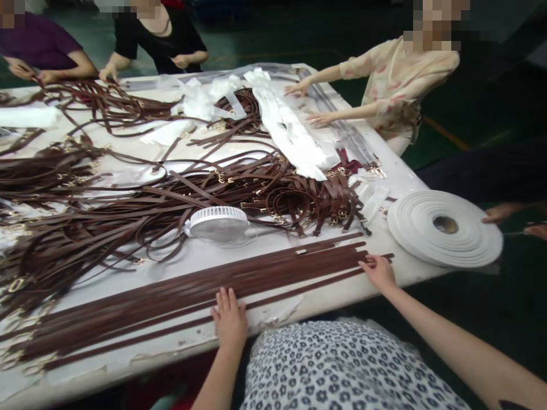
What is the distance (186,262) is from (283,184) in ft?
1.65

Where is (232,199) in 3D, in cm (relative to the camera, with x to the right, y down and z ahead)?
(-14.9, -2.5, 68.0)

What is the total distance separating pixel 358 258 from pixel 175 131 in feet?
3.85

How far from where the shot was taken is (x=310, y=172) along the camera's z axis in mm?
739

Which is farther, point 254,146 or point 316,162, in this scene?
point 254,146

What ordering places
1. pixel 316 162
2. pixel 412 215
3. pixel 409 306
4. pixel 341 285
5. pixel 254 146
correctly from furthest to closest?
pixel 254 146
pixel 316 162
pixel 412 215
pixel 341 285
pixel 409 306

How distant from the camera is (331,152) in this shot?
0.88 m

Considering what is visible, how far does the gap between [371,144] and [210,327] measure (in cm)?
117.6

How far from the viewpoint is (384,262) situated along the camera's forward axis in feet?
1.69

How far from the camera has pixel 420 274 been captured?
0.58m

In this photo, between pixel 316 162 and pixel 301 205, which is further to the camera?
pixel 316 162

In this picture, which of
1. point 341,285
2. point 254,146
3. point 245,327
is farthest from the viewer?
point 254,146

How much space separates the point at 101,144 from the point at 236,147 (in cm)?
69.2

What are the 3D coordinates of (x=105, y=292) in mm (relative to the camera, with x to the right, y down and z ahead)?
(-496, 347, 569)

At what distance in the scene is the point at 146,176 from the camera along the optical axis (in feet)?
2.78

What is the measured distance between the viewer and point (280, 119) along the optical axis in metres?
0.99

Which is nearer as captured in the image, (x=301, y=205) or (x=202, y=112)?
(x=301, y=205)

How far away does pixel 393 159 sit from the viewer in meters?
0.85

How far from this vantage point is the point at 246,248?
0.65 m

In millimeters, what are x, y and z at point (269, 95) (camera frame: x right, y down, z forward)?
(-21, -863, 1074)

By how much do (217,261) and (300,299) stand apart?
31.8 centimetres

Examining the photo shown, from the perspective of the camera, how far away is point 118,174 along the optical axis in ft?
2.82

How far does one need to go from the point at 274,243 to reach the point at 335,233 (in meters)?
0.24
